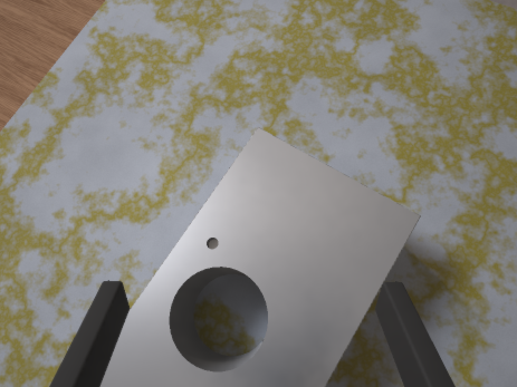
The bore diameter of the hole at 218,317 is 5 cm.
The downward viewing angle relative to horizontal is 72°.
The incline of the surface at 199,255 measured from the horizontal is 0°.
